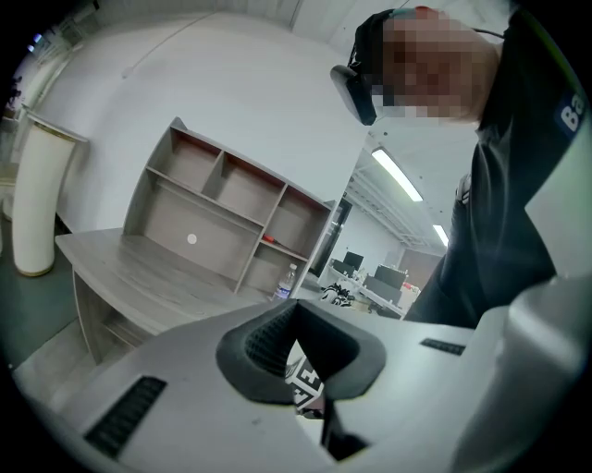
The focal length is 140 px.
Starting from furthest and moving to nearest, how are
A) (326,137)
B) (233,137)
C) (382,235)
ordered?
1. (382,235)
2. (326,137)
3. (233,137)

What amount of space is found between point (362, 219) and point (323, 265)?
1.860 m

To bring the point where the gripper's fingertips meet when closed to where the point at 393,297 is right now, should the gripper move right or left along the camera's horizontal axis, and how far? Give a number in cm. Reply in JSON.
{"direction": "right", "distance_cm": 154.7}

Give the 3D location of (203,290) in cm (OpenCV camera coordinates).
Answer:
(-35.5, 21.6, 46.1)

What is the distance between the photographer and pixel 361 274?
2880 millimetres

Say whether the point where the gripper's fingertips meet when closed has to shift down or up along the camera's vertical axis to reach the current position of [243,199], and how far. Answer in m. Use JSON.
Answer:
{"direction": "up", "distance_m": 0.226}

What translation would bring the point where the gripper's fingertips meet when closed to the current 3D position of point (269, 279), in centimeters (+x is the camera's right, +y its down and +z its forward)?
(-15.1, 19.0, 61.8)

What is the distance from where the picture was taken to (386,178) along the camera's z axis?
2.365 m

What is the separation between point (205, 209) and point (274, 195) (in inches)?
13.38

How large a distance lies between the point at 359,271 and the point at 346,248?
3.486 feet

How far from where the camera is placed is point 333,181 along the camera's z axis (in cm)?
77.4

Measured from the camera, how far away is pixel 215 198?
0.601m

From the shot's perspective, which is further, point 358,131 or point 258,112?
point 358,131

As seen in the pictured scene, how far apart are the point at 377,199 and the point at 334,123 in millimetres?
2893

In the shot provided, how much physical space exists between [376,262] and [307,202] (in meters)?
4.686

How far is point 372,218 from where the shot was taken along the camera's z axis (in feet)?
13.591

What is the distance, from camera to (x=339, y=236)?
389.8 centimetres

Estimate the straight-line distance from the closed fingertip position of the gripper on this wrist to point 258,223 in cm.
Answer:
48.9

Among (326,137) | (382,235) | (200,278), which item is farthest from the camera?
(382,235)

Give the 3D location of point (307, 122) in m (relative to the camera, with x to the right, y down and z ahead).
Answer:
(0.067, -0.659, 0.687)

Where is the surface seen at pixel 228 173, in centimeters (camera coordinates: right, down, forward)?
(-32.3, -29.7, 60.3)

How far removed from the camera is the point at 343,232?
3.950 m

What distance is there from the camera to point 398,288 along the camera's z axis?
74.91 inches

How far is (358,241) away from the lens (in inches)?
161.45

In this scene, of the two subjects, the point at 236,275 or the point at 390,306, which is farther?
the point at 390,306

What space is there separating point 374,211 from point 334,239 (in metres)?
1.474

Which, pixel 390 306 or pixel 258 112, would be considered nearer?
pixel 258 112
